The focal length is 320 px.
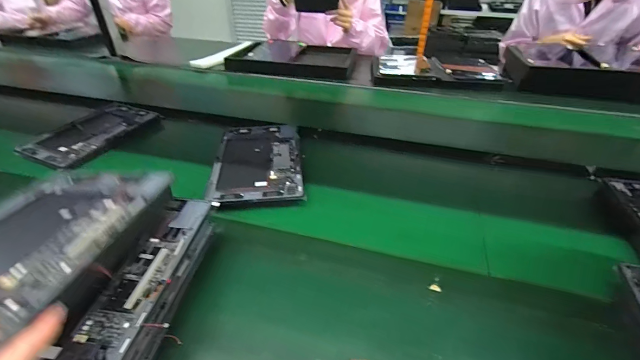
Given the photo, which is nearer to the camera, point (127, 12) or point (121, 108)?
point (121, 108)

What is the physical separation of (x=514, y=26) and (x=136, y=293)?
1.492 metres

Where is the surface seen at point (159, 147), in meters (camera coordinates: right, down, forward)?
(-0.416, -0.084, 0.827)

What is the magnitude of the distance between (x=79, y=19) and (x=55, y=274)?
2362 mm

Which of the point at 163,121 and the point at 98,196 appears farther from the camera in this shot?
the point at 163,121

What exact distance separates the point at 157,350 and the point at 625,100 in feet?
4.294

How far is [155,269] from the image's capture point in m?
0.350

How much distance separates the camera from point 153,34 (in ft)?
5.685

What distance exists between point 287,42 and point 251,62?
1.169ft

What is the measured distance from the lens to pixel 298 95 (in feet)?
4.037

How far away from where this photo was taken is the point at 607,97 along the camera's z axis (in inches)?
38.93

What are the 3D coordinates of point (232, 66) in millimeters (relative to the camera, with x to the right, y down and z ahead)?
(-296, -384, 1079)

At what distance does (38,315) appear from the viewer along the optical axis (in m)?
0.230

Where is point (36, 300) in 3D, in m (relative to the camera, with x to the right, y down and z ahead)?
(-0.208, 0.088, 0.234)

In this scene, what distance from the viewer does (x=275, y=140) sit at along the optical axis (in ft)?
2.208

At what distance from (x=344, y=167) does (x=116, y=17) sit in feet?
5.297

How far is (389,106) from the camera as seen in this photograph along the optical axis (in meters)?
1.123

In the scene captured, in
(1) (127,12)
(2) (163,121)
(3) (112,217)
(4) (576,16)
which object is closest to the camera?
(3) (112,217)

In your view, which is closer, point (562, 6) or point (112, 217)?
point (112, 217)

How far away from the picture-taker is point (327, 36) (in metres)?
1.303

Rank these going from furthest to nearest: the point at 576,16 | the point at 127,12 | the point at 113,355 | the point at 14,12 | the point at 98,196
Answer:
the point at 14,12 > the point at 127,12 > the point at 576,16 > the point at 98,196 > the point at 113,355

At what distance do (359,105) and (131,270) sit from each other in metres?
0.958

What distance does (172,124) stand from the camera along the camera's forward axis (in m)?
0.838
